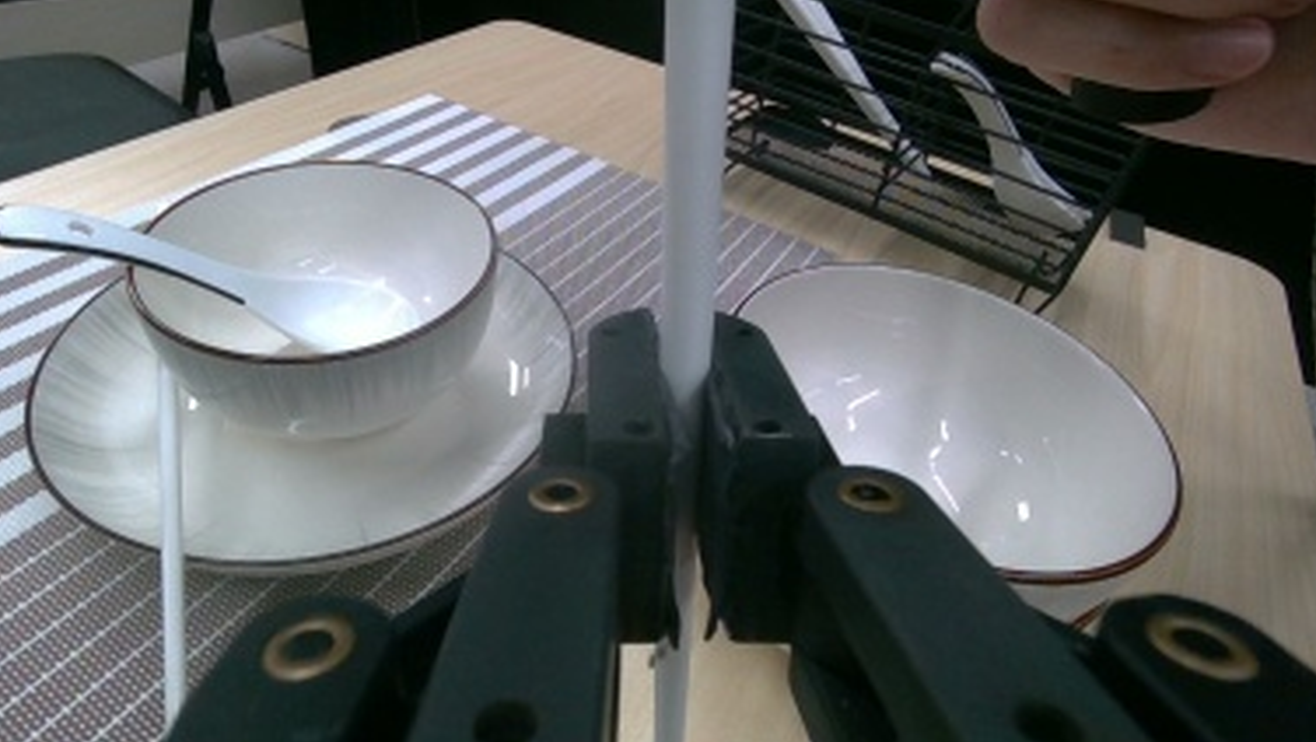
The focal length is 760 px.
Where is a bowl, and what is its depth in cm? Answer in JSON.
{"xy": [957, 393], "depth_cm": 23.8}
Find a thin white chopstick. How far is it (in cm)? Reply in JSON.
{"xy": [173, 600], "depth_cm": 18.7}
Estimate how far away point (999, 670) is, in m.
0.048
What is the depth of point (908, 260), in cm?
42.4
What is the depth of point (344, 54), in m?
1.484
